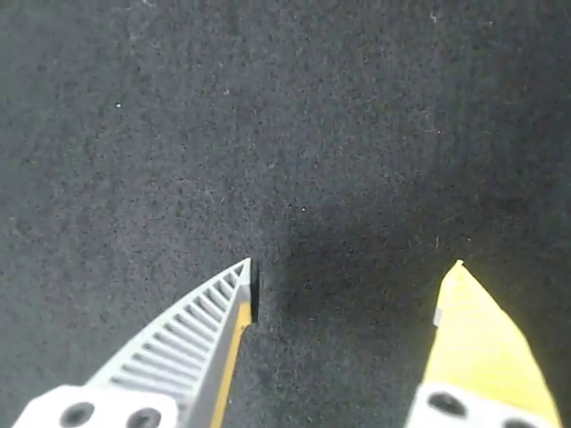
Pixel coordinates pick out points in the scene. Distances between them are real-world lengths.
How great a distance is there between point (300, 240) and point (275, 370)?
0.047 metres

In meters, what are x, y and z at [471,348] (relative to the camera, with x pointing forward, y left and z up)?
(0.090, -0.043, -0.031)

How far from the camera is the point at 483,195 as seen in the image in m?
0.135

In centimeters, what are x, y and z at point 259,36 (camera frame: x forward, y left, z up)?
(14.0, 0.6, 5.9)

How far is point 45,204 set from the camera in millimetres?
150

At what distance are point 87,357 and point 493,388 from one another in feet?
0.441

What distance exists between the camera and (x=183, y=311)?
99 mm

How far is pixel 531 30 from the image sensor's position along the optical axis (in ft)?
0.432

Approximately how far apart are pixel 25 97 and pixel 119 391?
0.124 metres

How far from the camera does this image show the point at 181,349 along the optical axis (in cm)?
8.9

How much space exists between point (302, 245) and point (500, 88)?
0.083 metres

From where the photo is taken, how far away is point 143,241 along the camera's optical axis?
0.147 m

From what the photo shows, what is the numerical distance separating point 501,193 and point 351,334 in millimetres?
69

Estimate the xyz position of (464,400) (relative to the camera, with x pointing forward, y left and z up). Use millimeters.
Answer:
(71, -33, -34)

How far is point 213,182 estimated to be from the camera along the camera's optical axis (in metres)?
0.143

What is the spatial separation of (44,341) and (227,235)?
0.081 meters

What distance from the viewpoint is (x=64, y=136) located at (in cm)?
14.8

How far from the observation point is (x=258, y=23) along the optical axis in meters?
0.140
